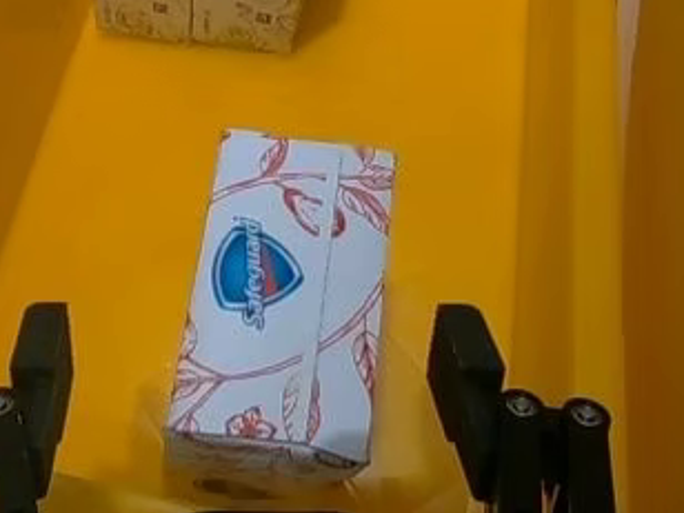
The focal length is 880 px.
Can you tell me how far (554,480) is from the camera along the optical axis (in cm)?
15.4

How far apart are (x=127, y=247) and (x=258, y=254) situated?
4.85 inches

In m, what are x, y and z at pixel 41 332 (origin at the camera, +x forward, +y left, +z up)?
(0.159, 0.056, -0.014)

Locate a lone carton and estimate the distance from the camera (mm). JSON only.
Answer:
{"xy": [285, 269], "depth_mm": 160}

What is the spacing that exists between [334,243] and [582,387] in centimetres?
6.3

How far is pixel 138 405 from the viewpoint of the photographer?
0.25m

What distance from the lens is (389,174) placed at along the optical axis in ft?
0.57

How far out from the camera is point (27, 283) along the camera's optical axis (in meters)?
0.27

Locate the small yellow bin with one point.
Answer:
(531, 69)

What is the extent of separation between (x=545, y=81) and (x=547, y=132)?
0.02 meters

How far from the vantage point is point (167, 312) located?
0.868 ft

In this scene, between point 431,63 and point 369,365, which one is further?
point 431,63

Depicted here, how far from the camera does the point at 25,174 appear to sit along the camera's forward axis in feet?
0.90

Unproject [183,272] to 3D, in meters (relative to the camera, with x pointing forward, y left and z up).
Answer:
(0.270, 0.049, -0.005)

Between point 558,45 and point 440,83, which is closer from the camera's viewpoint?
point 558,45

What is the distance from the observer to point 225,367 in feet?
0.50

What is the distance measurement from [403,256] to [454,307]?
10.1 centimetres

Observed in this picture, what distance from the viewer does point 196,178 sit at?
0.28m
